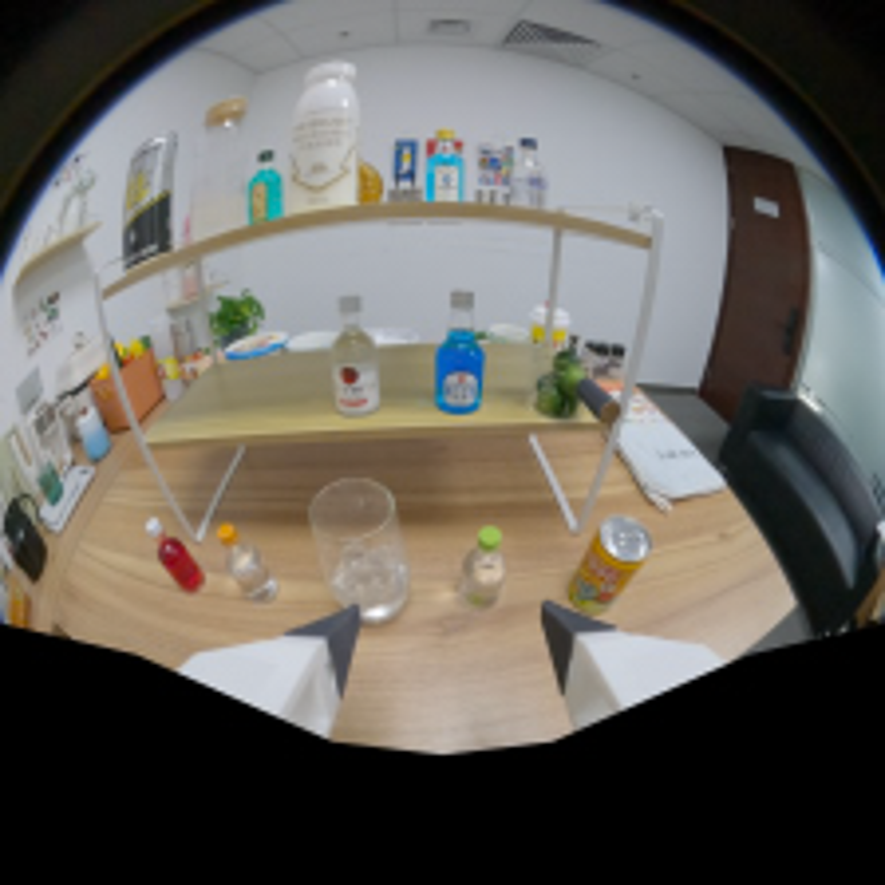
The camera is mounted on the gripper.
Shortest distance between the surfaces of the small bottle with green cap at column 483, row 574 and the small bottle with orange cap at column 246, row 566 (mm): 184
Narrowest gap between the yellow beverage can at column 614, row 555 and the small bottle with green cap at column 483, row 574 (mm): 71
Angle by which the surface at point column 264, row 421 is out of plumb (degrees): 89
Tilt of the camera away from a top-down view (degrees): 55
